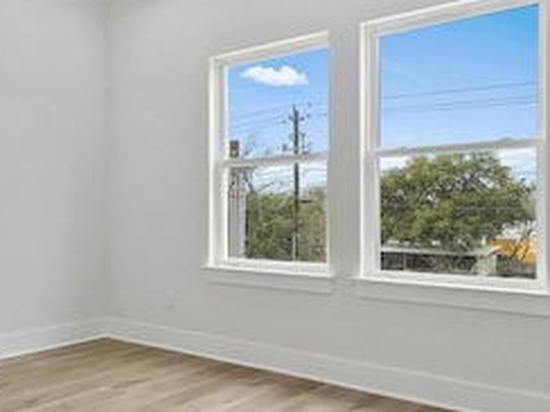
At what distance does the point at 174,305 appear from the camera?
4488 mm

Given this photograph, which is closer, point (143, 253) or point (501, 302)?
point (501, 302)

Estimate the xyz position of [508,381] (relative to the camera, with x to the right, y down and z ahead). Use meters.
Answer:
(1.10, 0.88, 3.33)

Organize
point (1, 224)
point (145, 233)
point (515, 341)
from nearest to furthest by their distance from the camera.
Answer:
point (515, 341)
point (1, 224)
point (145, 233)

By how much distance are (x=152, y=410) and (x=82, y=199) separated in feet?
6.88

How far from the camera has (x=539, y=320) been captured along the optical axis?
3272 millimetres

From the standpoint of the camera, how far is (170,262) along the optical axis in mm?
4515

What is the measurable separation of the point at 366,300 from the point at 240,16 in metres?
2.06

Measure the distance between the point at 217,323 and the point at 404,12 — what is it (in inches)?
90.6

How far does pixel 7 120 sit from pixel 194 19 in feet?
5.06

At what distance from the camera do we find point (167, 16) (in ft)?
15.0

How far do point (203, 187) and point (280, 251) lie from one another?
723 millimetres

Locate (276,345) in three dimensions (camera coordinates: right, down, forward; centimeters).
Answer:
(-3, 91, 402)

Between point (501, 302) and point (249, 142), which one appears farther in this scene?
point (249, 142)

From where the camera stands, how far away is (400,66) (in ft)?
12.4

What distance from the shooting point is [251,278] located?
413 centimetres

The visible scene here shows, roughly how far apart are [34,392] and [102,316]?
1.58m

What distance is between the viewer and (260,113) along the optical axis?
14.2 feet

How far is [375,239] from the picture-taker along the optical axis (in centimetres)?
379

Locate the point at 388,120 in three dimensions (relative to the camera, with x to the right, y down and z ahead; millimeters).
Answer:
(615, -497, 3789)

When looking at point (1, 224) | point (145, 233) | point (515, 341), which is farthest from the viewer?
point (145, 233)

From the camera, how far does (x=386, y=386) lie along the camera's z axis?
362 cm

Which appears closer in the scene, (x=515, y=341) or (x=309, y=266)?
(x=515, y=341)
